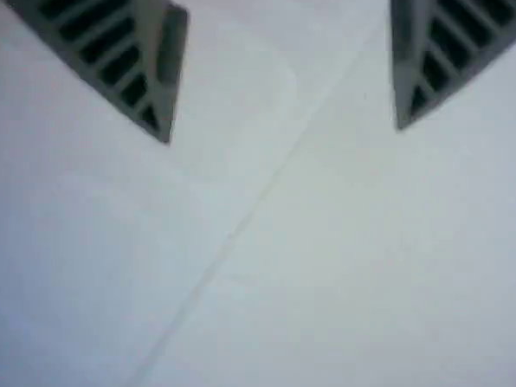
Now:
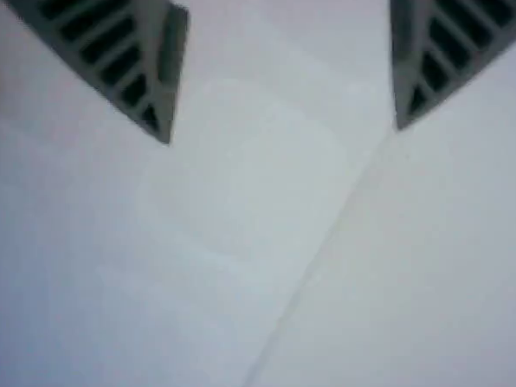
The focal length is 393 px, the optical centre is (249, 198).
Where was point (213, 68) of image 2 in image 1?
[243, 111]
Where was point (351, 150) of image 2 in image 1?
[363, 196]
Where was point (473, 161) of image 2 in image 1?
[474, 217]
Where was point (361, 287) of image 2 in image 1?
[364, 329]
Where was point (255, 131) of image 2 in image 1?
[276, 170]
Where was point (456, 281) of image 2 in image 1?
[455, 330]
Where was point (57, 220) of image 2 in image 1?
[81, 237]
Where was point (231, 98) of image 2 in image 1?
[257, 139]
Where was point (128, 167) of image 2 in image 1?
[154, 193]
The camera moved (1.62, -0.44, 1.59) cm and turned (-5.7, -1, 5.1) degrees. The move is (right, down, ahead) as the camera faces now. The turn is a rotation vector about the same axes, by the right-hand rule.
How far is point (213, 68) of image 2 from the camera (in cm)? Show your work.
Same point in image 1: (243, 111)
Lens distortion: small
With the camera's turn undone = (243, 111) rotated by (5.7, 1, -5.1) degrees = (240, 70)
Shift in x = 240 − 213 = 27 px
Pixels from centre = 240 − 249 = -9 px
Depth = (focal length × move right − pixels from centre × move ahead) / shift = (393 × 1.62 − (-9) × 1.59) / 27 = (636.66 − (-14.31)) / 27 = 650.97 / 27 = 24.1 cm
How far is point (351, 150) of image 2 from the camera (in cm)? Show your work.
Same point in image 1: (363, 196)
Lens distortion: small
With the camera's turn undone = (363, 196) rotated by (5.7, 1, -5.1) degrees = (369, 146)
Shift in x = 369 − 351 = 18 px
Pixels from centre = 369 − 249 = 120 px
Depth = (focal length × move right − pixels from centre × move ahead) / shift = (393 × 1.62 − 120 × 1.59) / 18 = (636.66 − 190.8) / 18 = 445.86 / 18 = 24.8 cm
